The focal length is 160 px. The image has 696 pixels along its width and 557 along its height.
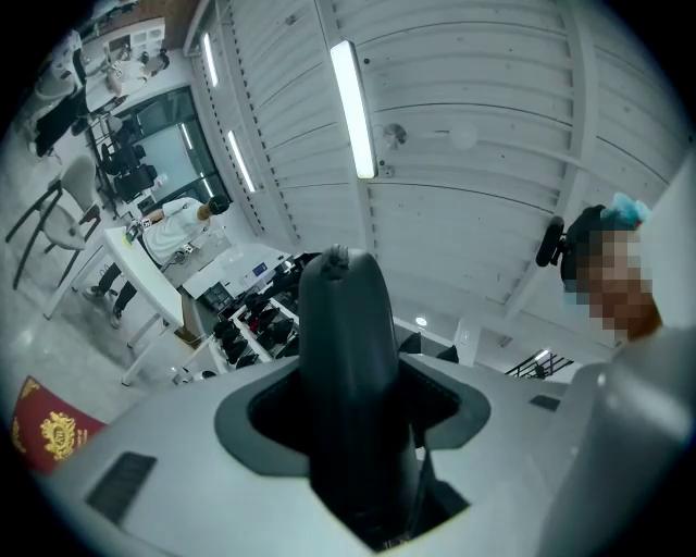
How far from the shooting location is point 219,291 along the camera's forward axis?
12.245ft

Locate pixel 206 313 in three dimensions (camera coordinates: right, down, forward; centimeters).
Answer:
(-354.4, 91.2, 320.1)

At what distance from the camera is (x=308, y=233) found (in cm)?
314.2

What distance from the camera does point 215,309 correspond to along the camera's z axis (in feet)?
12.27

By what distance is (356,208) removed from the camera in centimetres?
184.4

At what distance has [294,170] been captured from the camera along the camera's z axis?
2.23 m

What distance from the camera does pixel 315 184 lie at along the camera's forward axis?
2.20 m

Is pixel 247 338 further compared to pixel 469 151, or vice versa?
pixel 247 338

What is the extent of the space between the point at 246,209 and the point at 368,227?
3849 mm

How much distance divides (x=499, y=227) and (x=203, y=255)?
17.080 feet

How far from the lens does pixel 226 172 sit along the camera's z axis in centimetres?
312.4

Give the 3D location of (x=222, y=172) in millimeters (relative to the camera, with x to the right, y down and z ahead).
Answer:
(-3176, -2571, 3033)

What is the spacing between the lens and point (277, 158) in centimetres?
223.2

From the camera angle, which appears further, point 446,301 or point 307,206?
point 307,206

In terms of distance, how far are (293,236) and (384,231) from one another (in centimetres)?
217.8

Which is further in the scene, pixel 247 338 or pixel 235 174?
pixel 235 174

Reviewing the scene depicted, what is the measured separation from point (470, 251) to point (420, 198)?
0.78 metres

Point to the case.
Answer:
[349,371]
